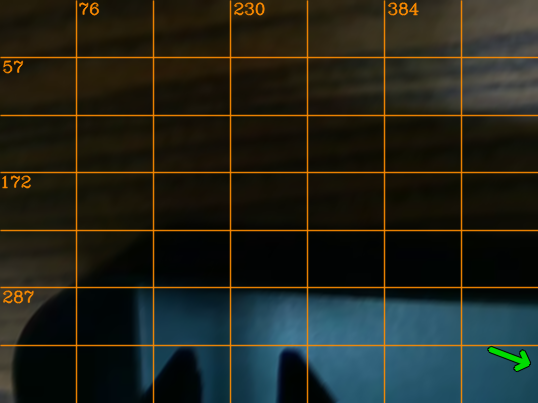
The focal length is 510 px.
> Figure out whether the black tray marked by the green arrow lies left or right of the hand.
right
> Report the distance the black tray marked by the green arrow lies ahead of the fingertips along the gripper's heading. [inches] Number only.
1.1
